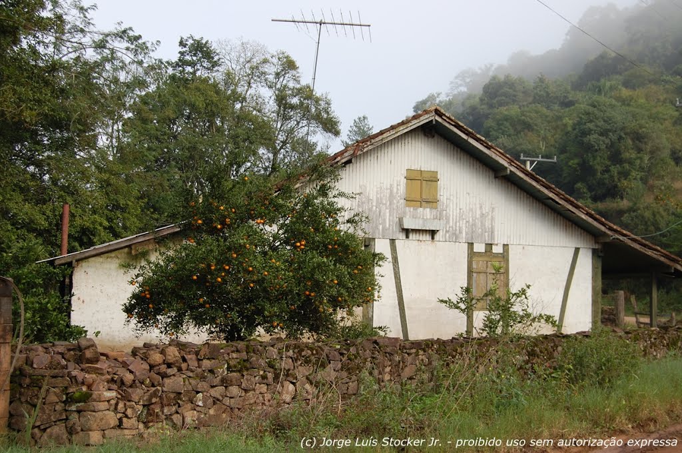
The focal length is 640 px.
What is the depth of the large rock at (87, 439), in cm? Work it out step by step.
Opposite edges: (72, 439), (103, 437)
True span ~ 31.5 cm
Apparent span = sqrt((103 - 72)**2 + (439 - 437)**2) = 31 px
Distance = focal length * true span / apparent span = 640 * 31.5 / 31 = 650.3 cm
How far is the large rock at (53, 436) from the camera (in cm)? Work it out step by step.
Opposite edges: (38, 441), (68, 441)
True span ~ 29.8 cm
Apparent span = 68 - 38 = 30 px
Distance = focal length * true span / apparent span = 640 * 29.8 / 30 = 635.7 cm
